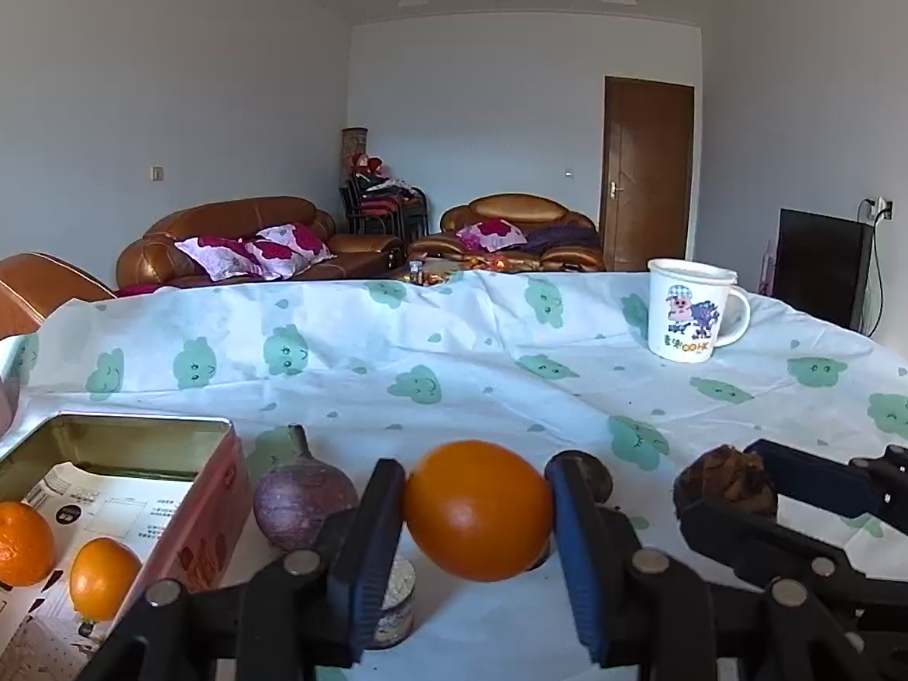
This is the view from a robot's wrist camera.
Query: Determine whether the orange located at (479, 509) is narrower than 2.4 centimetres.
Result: no
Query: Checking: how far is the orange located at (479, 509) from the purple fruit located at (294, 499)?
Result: 12.3 centimetres
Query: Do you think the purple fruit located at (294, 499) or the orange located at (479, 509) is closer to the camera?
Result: the orange
